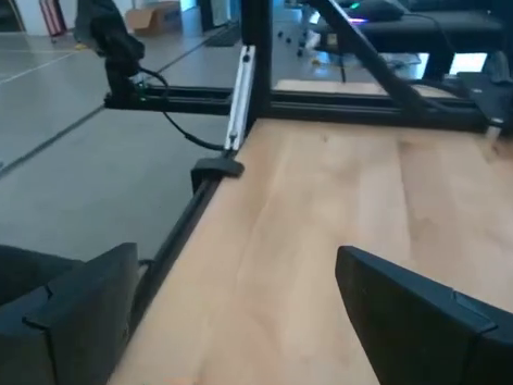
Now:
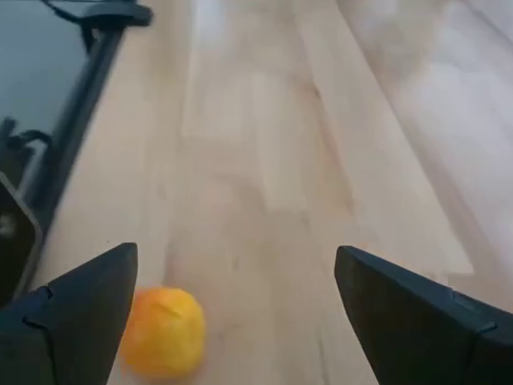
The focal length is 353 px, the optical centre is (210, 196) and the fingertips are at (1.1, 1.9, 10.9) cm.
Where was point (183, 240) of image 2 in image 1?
[215, 362]
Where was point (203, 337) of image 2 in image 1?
out of view
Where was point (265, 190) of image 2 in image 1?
[285, 333]
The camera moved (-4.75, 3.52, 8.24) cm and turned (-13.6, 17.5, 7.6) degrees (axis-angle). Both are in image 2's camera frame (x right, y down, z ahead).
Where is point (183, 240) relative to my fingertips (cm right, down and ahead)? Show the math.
Match in image 1: (215, 362)
Lens distortion: small
With the camera's turn undone = (215, 362) rotated by (13.6, -17.5, -7.6) degrees = (124, 277)
Disparity in x = 124 − 183 = -59 px
Pixels from centre = 124 − 210 = -86 px
Depth = (focal length × move right − pixels from centre × move ahead) / disparity = (353 × (-4.75) − (-86) × 8.24) / (-59) = (-1676.75 − (-708.64)) / (-59) = -968.11 / (-59) = 16.4 cm
Right of the camera = (x − centre x) × depth / focal length = (183 − 210) × 16.4 / 353 = -1.3 cm
Down from the camera = (y − centre y) × depth / focal length = (240 − 196) × 16.4 / 353 = 2.0 cm
From the fingertips = (right, down, depth) − fingertips = (-1.3, 2.0, 16.4) − (1.1, 1.9, 10.9) = (-2.4, 0.1, 5.5) cm
Between the fingers? no
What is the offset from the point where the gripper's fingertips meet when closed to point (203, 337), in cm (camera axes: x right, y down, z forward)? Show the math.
Match in image 1: out of view, so can't triangulate
Estimated depth ≈ 12.3 cm
Right of the camera = (x − centre x) × depth / focal length = (203 − 210) × 12.3 / 353 = -0.2 cm
Down from the camera = (y − centre y) × depth / focal length = (337 − 196) × 12.3 / 353 = 4.9 cm
From the fingertips = (right, down, depth) − fingertips = (-0.2, 4.9, 12.3) − (1.1, 1.9, 10.9) = (-1.3, 3.0, 1.4) cm
Between the fingers? no
